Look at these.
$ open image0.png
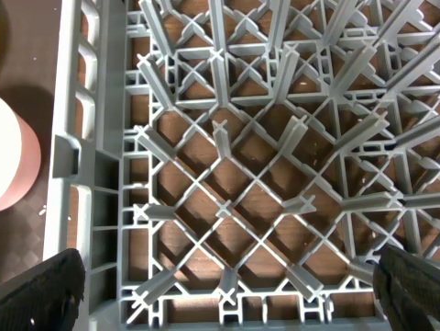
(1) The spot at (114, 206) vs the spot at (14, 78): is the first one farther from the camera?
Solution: Nope.
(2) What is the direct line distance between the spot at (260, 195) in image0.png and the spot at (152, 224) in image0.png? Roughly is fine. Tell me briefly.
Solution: Close to 101mm.
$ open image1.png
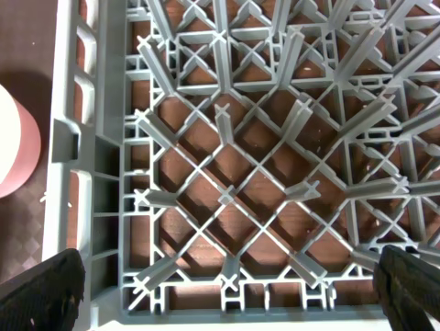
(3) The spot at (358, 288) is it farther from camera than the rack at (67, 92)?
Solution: Yep.
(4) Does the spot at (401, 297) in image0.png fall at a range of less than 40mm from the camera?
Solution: Nope.
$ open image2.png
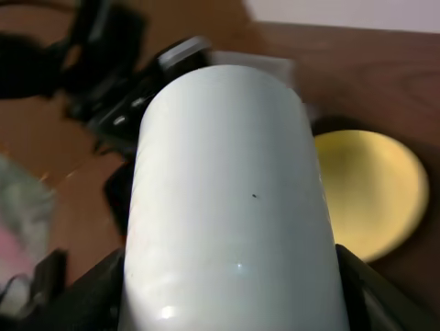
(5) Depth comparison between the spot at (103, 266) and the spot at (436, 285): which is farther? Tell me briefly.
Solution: The spot at (436, 285) is further.
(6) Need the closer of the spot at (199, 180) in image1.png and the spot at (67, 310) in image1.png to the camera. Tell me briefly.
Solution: The spot at (67, 310) in image1.png is closer to the camera.
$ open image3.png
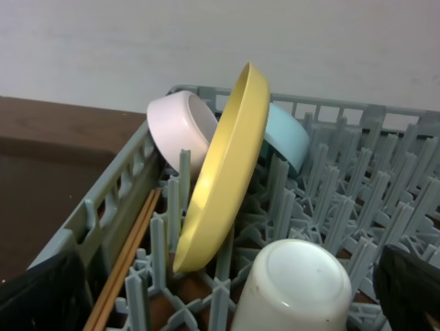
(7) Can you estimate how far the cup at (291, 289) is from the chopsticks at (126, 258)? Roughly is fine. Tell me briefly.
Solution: Straight line: 173mm.
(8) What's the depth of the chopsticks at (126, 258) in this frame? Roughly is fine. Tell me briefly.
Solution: 279mm, roughly.
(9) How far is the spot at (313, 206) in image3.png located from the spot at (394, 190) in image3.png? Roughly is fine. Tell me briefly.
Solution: 110mm
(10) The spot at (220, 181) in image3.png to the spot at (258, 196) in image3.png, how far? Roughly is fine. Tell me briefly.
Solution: About 205mm.
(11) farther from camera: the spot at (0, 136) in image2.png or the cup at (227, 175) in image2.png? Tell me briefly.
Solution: The spot at (0, 136) in image2.png, it's more distant.
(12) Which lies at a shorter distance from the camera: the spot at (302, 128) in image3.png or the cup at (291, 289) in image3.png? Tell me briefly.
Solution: Should be the cup at (291, 289) in image3.png.
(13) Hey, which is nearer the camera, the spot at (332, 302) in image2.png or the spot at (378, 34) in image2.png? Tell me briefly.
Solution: Should be the spot at (332, 302) in image2.png.
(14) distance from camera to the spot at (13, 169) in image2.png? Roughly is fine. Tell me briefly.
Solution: It's 911mm away.
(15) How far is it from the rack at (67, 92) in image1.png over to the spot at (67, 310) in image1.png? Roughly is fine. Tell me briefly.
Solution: That's roughly 154mm.
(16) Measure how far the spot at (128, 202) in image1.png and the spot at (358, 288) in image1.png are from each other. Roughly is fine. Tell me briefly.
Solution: I'd say 217mm.
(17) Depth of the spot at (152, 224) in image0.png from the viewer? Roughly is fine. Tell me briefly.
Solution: 269mm or so.
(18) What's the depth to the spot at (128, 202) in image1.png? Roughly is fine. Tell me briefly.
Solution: 269mm.
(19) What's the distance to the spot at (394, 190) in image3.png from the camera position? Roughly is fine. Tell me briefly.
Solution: Maybe 389mm.
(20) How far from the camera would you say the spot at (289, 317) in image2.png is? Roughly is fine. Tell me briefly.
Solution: Roughly 68mm from the viewpoint.
